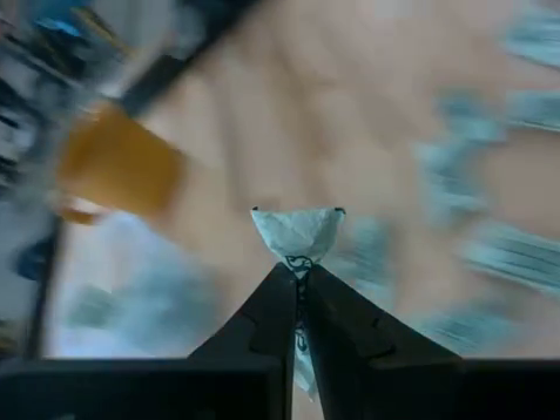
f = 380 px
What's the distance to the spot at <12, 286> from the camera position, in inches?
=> 114.9 inches
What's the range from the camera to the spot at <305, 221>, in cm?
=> 10.4 centimetres
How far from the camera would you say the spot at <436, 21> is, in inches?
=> 11.2 inches
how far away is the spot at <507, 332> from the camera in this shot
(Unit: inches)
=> 7.0 inches
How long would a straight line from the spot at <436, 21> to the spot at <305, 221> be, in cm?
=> 25.2 centimetres
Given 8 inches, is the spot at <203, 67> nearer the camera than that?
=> No
